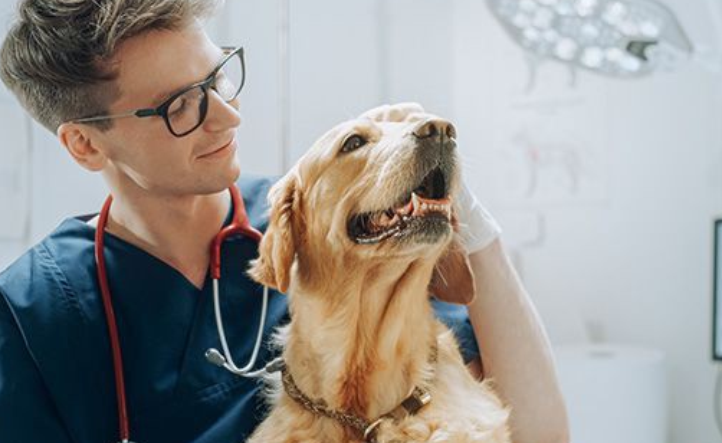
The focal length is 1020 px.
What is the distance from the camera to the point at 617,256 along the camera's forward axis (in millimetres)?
3030

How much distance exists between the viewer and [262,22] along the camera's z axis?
2.54 m

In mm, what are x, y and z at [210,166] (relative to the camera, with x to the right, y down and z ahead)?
(-198, -73, 1360)

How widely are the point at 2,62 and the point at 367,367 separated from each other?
637 millimetres

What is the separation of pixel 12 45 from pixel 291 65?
1.32 meters

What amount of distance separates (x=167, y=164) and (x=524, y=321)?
54 cm

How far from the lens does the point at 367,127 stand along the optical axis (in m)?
1.25

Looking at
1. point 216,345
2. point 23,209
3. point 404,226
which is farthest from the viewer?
point 23,209

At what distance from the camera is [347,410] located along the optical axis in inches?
49.6

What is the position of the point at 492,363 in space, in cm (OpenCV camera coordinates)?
(19, 20, 147)

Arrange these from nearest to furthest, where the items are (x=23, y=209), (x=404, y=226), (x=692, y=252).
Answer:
(x=404, y=226) → (x=23, y=209) → (x=692, y=252)

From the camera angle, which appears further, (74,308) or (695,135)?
(695,135)

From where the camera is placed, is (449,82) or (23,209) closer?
(23,209)

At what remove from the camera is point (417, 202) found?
118cm

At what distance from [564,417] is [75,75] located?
84 cm

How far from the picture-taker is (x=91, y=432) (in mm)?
1285

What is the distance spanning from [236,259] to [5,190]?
32.7 inches

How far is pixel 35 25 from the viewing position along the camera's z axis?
4.32 ft

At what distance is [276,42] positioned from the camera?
8.42ft

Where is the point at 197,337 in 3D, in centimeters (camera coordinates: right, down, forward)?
(-22, 16, 137)

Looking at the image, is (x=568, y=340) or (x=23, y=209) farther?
(x=568, y=340)

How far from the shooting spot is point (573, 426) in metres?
2.69

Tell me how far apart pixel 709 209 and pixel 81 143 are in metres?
2.02
